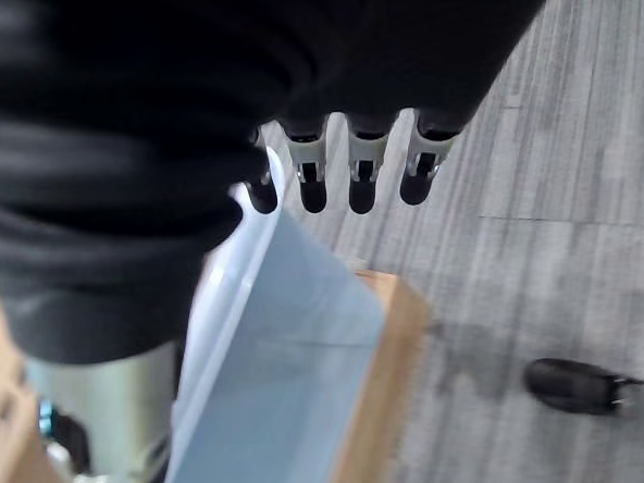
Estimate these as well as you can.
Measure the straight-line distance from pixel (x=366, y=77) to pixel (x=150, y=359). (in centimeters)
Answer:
~8.8 cm
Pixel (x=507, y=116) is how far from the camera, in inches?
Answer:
~28.1 in
